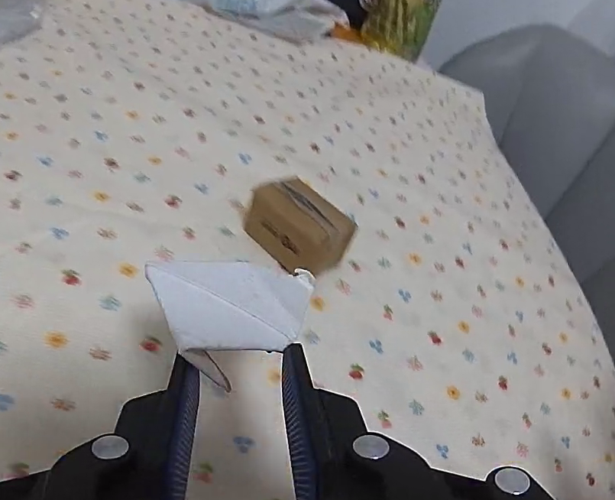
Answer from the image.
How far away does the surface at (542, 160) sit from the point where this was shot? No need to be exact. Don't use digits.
twenty-four inches
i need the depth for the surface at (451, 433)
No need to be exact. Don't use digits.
eight inches
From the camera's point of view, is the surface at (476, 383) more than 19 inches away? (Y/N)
N
